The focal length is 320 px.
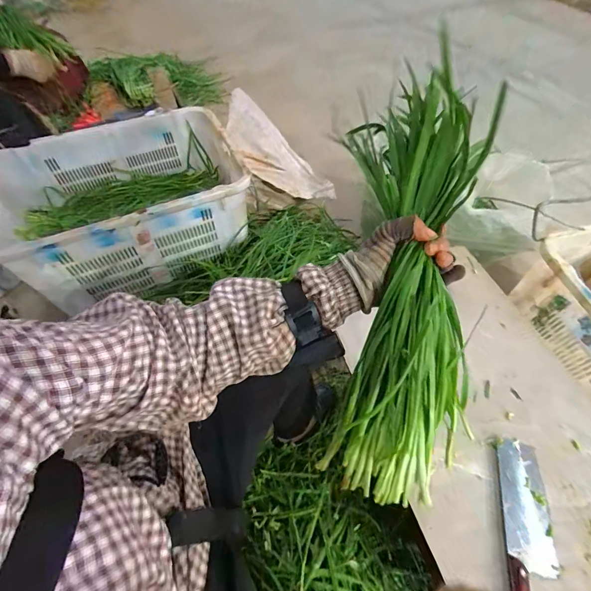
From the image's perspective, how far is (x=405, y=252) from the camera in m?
0.34

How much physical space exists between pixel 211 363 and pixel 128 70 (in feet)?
4.55

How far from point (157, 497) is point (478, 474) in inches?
19.67

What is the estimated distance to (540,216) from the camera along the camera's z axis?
33.52 inches

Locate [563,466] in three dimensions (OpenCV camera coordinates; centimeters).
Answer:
(45.5, 29.1, 55.2)

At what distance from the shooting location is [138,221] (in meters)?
0.80

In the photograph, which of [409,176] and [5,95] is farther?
[5,95]

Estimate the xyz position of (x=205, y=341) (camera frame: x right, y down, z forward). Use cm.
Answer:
(-9.0, 4.6, 32.6)

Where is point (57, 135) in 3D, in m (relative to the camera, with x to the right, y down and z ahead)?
(-0.677, -0.455, 0.922)

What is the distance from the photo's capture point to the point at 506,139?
0.94m

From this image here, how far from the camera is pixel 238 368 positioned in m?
0.35

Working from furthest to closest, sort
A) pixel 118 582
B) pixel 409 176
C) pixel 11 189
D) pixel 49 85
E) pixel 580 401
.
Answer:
pixel 49 85
pixel 11 189
pixel 580 401
pixel 409 176
pixel 118 582

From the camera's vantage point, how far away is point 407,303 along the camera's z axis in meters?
0.33

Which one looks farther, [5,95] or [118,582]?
[5,95]

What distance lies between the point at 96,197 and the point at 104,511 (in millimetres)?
1086

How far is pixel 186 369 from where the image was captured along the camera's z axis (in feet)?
1.01

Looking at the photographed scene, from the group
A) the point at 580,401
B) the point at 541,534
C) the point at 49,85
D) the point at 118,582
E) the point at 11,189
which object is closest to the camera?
the point at 118,582

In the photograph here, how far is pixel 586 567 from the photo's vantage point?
0.47 metres

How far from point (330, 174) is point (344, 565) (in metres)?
1.36

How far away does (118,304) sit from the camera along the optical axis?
31.1 cm

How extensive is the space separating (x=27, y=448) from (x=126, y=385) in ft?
0.28

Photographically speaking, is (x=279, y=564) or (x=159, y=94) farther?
(x=159, y=94)

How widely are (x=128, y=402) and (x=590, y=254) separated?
1137mm
